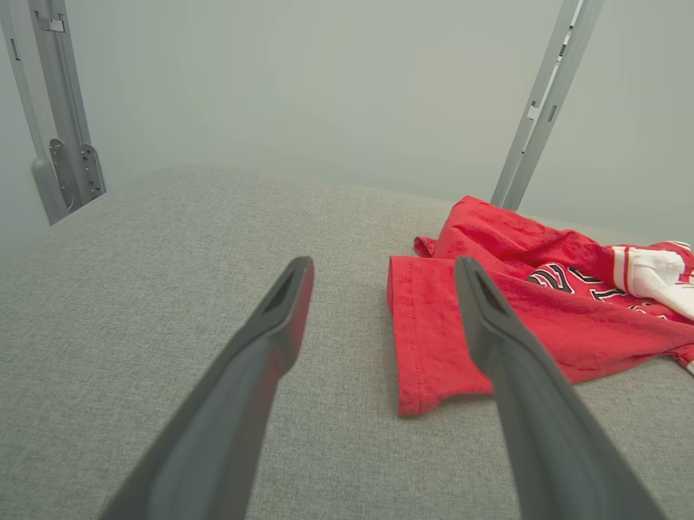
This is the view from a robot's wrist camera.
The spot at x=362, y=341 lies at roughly 26 centimetres from the camera.
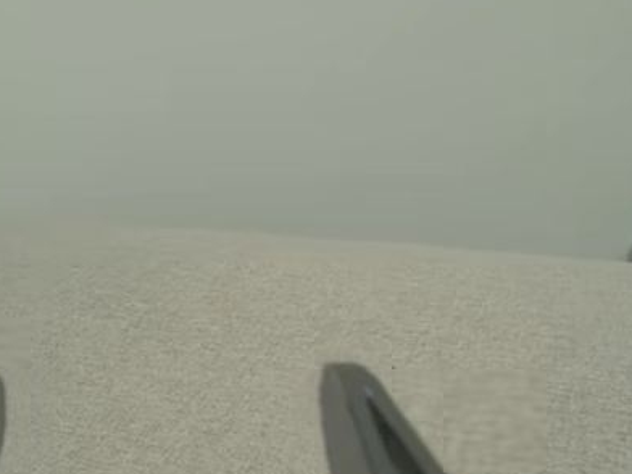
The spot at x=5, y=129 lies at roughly 91 centimetres from the camera.
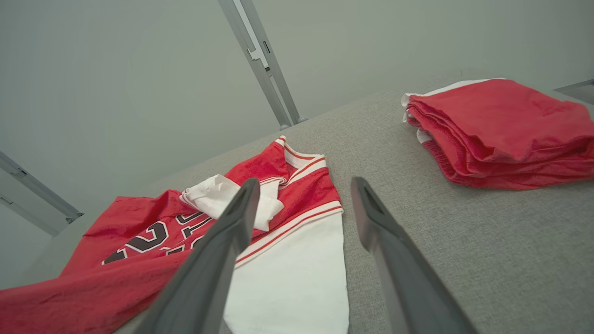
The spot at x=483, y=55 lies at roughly 66 centimetres from the camera.
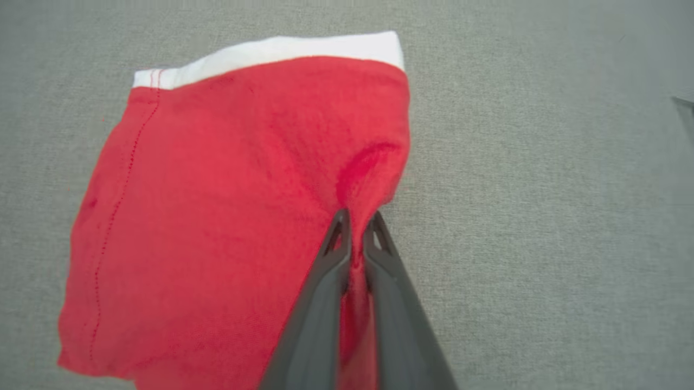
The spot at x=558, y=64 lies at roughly 22 centimetres from the camera.
